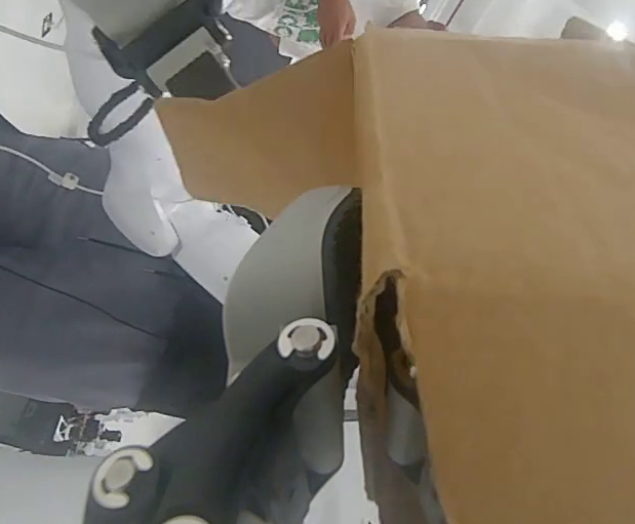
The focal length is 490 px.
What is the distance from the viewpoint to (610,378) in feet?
0.204

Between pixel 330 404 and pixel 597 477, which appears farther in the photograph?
pixel 330 404

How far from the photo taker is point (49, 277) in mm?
827

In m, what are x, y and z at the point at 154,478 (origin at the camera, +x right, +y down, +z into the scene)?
(-0.023, 0.030, 0.071)

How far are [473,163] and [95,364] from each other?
86.1 cm

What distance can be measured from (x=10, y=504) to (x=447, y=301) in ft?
1.432

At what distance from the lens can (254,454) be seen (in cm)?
7.5

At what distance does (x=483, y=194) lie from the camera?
0.079m

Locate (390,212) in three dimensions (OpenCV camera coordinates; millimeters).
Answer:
(11, -8, 76)

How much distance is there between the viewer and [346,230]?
0.343 feet

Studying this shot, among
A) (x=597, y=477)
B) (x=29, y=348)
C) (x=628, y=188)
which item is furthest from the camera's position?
(x=29, y=348)

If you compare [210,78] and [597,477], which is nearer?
[597,477]

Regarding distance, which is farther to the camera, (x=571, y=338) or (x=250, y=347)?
(x=250, y=347)

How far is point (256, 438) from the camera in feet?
0.249

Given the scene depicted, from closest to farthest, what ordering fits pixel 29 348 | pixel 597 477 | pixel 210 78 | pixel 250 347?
pixel 597 477, pixel 250 347, pixel 210 78, pixel 29 348

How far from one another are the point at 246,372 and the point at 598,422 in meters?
0.053

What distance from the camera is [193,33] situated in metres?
0.184

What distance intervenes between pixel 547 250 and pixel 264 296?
0.057 metres

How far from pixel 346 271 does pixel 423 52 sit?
0.057 m

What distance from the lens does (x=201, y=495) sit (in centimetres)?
6.8

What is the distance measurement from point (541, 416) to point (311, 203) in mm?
68

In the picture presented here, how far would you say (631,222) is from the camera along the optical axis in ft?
0.251

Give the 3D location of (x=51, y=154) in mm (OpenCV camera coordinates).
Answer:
(-465, -189, 885)
